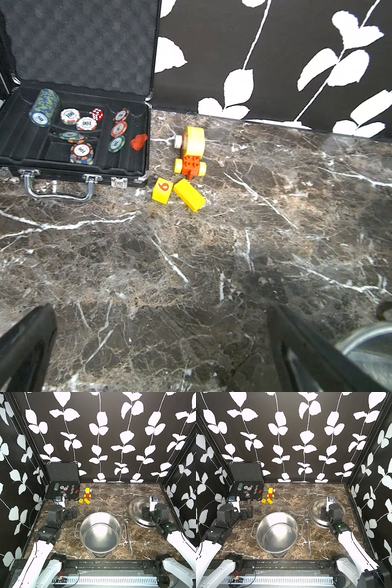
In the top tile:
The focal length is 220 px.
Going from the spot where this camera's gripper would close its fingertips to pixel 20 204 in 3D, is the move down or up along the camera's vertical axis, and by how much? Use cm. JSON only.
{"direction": "up", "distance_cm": 3.4}

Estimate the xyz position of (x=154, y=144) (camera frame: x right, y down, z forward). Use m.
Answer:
(-0.090, -0.103, 0.458)

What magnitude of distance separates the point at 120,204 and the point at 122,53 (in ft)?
0.909

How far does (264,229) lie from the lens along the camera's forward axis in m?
0.423

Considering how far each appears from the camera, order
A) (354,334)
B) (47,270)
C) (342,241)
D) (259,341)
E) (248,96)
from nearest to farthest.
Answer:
(354,334) → (47,270) → (259,341) → (342,241) → (248,96)

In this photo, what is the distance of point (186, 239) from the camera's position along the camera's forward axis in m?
0.368

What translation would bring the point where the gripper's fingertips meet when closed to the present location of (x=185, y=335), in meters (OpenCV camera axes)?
(0.000, 0.124, 0.199)

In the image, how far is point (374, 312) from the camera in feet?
1.301

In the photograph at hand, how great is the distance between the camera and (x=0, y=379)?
0.058 metres

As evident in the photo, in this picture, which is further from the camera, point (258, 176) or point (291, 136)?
point (291, 136)

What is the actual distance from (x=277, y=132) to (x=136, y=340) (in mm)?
525

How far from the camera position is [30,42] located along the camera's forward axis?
0.365 meters

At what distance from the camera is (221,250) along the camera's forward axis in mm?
376

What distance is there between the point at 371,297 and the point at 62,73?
0.677m

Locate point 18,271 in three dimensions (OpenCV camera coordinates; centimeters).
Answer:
(-24.6, 9.8, 27.1)

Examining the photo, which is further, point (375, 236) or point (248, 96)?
point (248, 96)

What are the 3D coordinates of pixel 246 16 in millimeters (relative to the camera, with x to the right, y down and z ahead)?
(92, -315, 422)

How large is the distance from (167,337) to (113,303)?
0.271 feet

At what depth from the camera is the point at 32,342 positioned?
0.237 feet

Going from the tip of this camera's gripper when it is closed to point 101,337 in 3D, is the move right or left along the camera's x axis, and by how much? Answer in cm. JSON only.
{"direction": "left", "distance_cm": 10.3}

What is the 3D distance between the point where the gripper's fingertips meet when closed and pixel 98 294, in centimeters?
23.9

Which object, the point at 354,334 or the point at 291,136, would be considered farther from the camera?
the point at 291,136

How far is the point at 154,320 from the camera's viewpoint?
29.2cm

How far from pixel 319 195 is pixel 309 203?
0.039 m

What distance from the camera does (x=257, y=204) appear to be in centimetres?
44.9

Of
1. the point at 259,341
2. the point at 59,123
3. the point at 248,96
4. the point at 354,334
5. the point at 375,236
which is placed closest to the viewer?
the point at 354,334

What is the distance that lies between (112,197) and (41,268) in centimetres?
14.7
